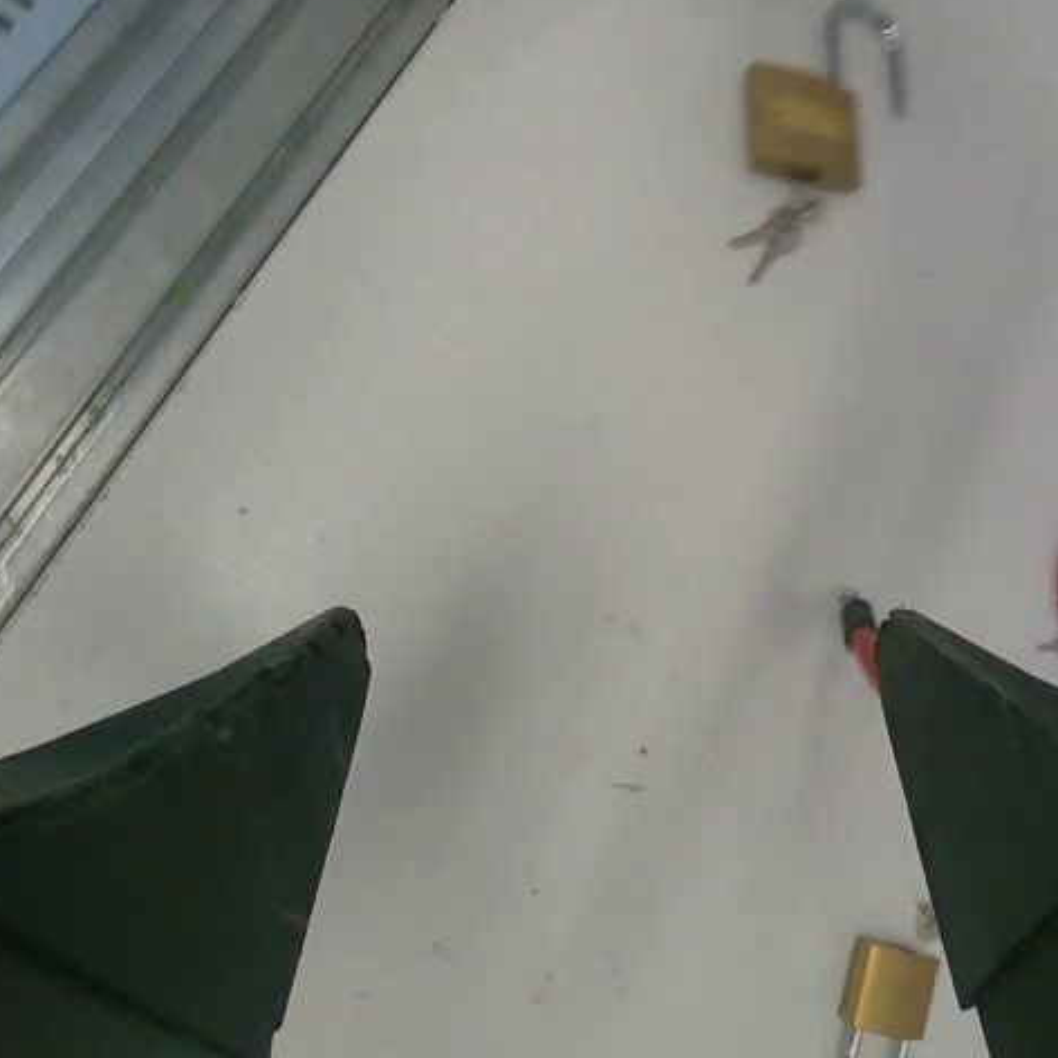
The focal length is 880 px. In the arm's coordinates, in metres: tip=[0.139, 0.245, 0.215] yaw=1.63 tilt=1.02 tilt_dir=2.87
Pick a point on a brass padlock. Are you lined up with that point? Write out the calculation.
Brass padlock: at (801, 110)
Where the gripper would land if lowered straight down: (377, 598)
Offset right in the image ≈ 0.195 m
Offset up in the image ≈ 0.237 m
Image right, in the arm's axes = (cos(yaw), sin(yaw)) = (cos(1.63), sin(1.63)) = (-0.059, 0.998)
Image up, in the arm's axes = (-sin(yaw), cos(yaw)) = (-0.998, -0.059)
Move = offset right × image right + offset up × image up = 0.195 × (-0.059, 0.998) + 0.237 × (-0.998, -0.059) = (-0.248, 0.181) m
Goal = tip + move = (0.139, 0.245) + (-0.248, 0.181) = (-0.109, 0.426) m
Length of the move = √((-0.248)² + 0.181²) = 0.307 m
Lined up (within 0.02 m)? 0.307 ≥ 0.02, so no
